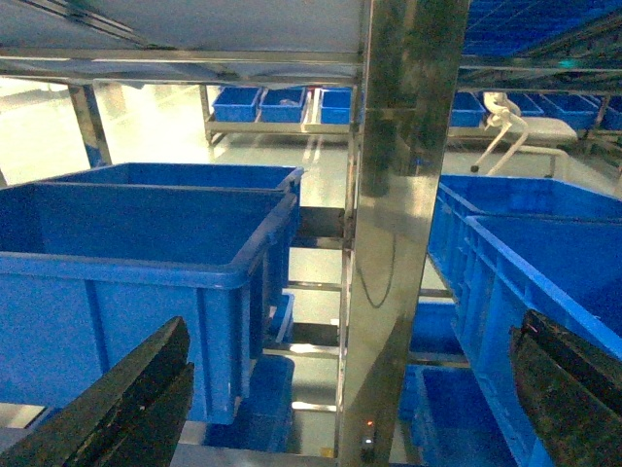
Operator: So is the blue box at pixel (72, 301) left of the fingers, or right of them?
Robot: left
Operator: How far in front of the end effector tip, along its axis, is the blue box at pixel (72, 301)? I need it in centimetres. Leave out the unit.
Robot: 20.0
